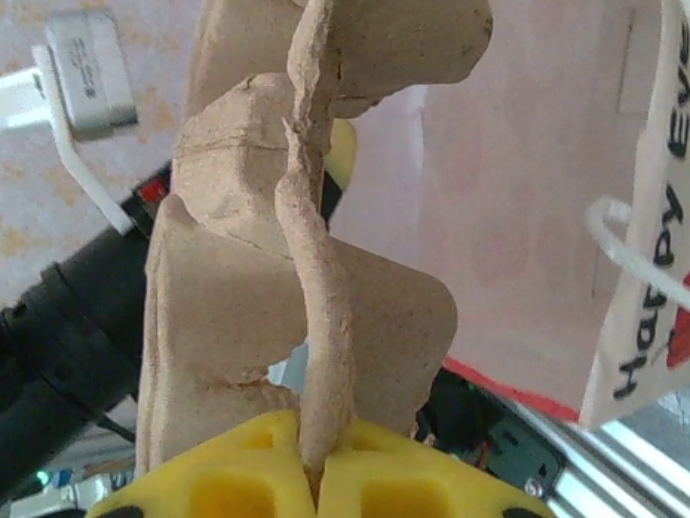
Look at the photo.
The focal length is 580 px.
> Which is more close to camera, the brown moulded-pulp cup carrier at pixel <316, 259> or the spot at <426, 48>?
brown moulded-pulp cup carrier at pixel <316, 259>
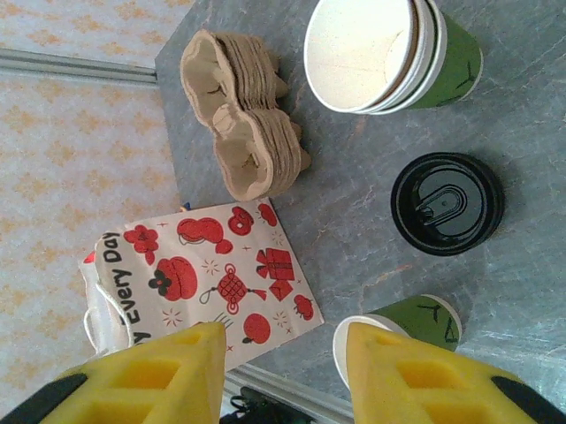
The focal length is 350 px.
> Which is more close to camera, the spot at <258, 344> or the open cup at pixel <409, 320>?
open cup at pixel <409, 320>
